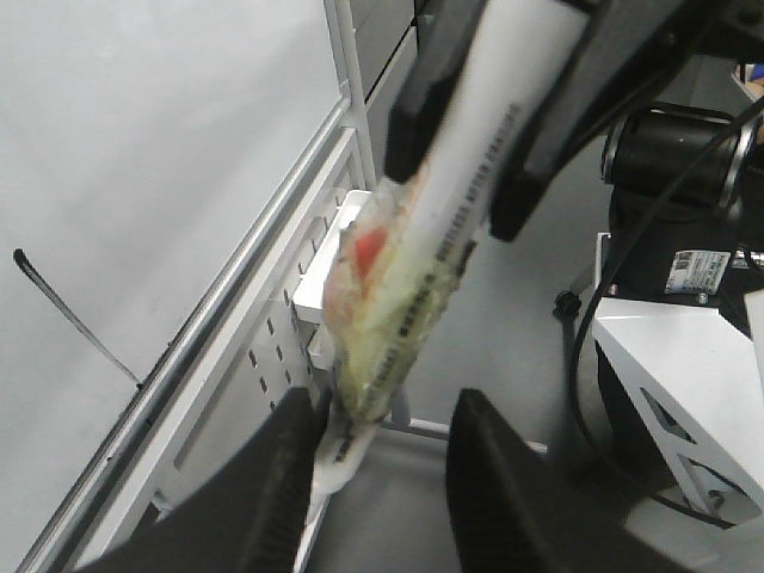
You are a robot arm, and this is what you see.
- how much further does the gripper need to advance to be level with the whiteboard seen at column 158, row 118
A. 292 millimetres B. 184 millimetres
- A
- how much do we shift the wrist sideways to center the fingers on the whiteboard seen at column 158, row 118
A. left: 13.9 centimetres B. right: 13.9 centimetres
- A
